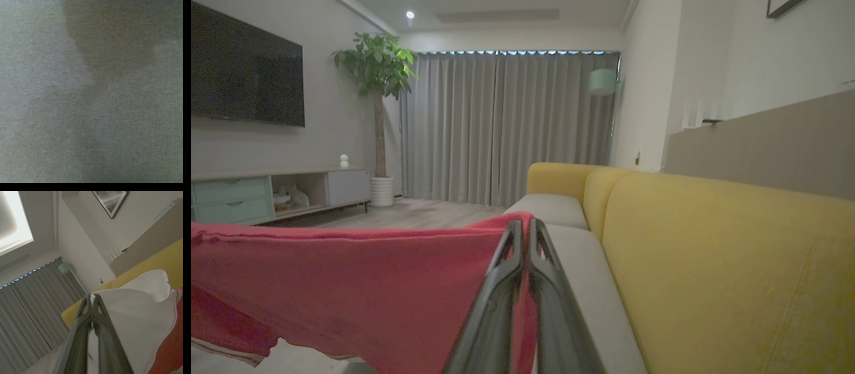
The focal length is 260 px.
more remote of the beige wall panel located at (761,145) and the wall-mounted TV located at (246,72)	The wall-mounted TV
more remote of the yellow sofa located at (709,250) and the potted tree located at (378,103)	The potted tree
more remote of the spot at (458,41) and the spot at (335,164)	The spot at (458,41)
